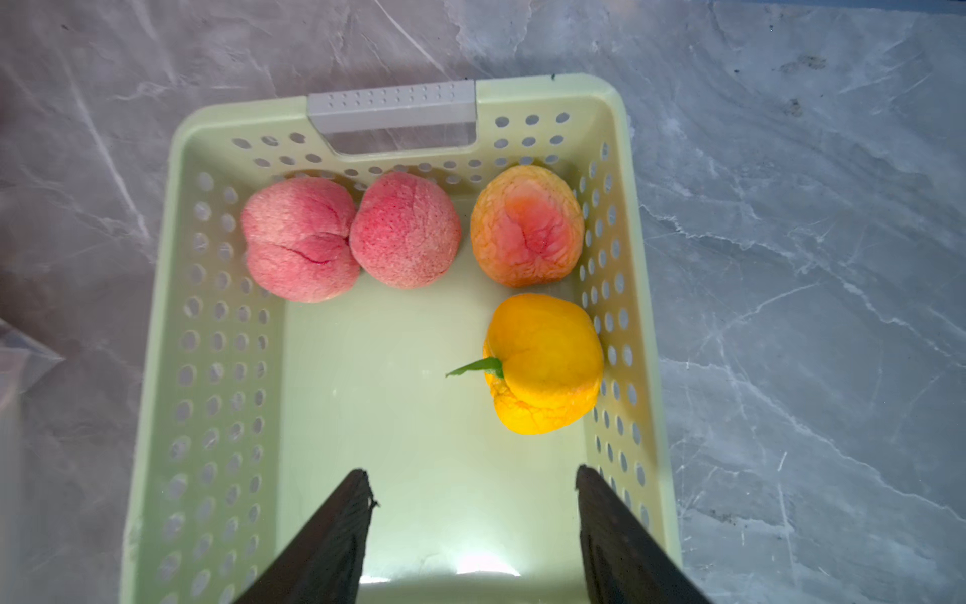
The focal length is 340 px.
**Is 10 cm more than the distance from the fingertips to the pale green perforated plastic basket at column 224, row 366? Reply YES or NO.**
NO.

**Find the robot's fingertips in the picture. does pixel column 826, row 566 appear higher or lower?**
Lower.

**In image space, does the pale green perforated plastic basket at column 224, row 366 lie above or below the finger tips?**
Above.

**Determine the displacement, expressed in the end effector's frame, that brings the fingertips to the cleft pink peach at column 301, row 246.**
9.0 cm left, 3.1 cm up and 10.3 cm forward.

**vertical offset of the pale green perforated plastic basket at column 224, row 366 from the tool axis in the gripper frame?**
2.3 cm down.

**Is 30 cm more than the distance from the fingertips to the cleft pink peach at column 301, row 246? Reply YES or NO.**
YES.

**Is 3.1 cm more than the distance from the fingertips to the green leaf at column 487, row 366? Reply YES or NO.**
NO.

